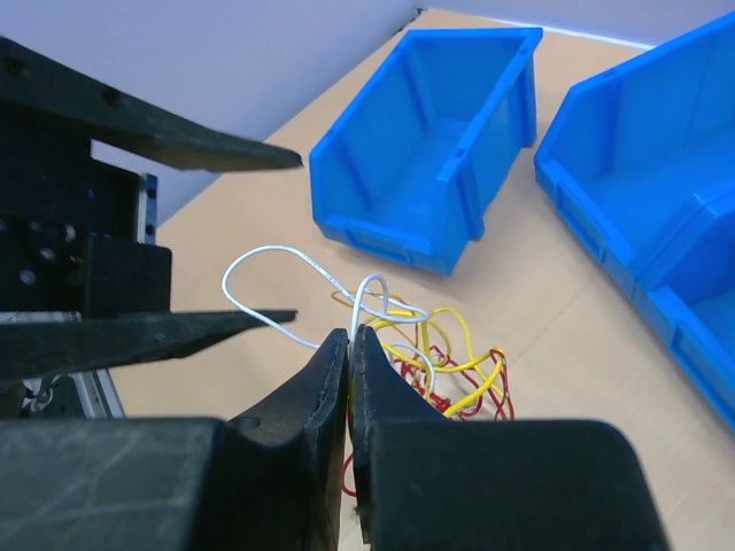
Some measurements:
Measure longest side of the blue bin seen at (x=409, y=167).
A. 25 centimeters
B. 49 centimeters
Answer: A
Determine the physical width of the blue bin seen at (x=409, y=167).
A. 8 centimeters
B. 17 centimeters
Answer: B
Tell me the distance from the viewpoint to the blue bin seen at (x=409, y=167).
A. 53 centimeters
B. 33 centimeters
C. 21 centimeters
Answer: A
